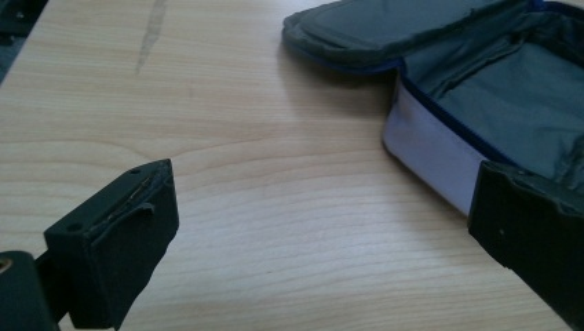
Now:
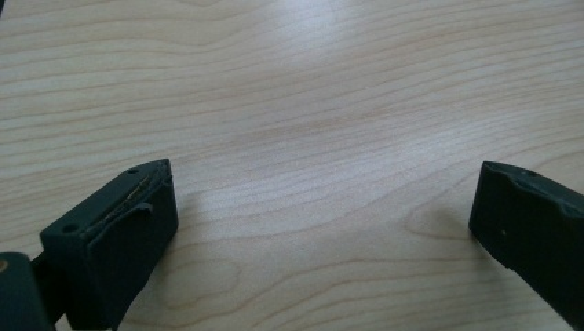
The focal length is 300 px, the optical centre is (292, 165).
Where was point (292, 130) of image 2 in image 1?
[194, 306]
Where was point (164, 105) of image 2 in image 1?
hidden
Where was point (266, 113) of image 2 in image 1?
[177, 285]
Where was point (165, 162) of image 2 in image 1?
on the gripper
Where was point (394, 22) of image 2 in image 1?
[310, 206]
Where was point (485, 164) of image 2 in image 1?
on the gripper
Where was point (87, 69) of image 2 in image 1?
[31, 211]
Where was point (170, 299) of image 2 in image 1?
out of view
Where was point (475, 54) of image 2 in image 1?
[368, 250]
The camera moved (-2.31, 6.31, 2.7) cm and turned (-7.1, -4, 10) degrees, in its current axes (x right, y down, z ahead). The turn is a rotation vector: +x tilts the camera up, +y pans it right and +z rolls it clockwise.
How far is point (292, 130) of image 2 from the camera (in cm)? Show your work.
In image 1: (194, 306)
Lens distortion: small
With the camera's turn undone = (194, 306) rotated by (7.1, 4, -10) degrees = (242, 273)
Shift in y = 273 - 130 = 143 px
Pixels from centre = 273 - 165 = 108 px
Depth = (focal length × move down - pixels from centre × move ahead) / shift = (300 × 6.31 - 108 × 2.7) / 143 = (1893 - 291.6) / 143 = 1601.4 / 143 = 11.2 cm
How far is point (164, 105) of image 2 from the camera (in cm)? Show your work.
In image 1: hidden, so can't triangulate
Depth ≈ 11.5 cm
